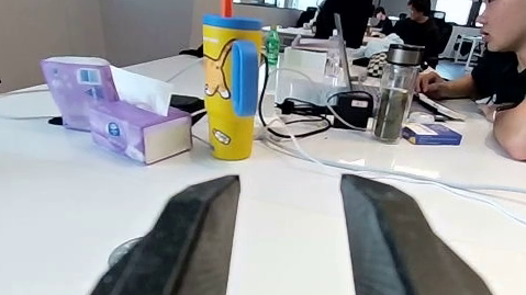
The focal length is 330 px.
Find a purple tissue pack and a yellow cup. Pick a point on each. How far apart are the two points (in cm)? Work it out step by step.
Purple tissue pack: at (130, 131), depth ~ 46.5 cm
Yellow cup: at (233, 37), depth ~ 43.2 cm
Difference in the image plane ~ 19.0 cm
Depth difference = 46.5 - 43.2 = 3.3 cm
Straight-line distance = sqrt(difference in the image plane**2 + depth difference**2) = sqrt(19.0**2 + 3.3**2) = 19.3 cm
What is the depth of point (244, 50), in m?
0.403
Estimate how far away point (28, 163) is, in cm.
43.0
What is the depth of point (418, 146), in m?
0.653
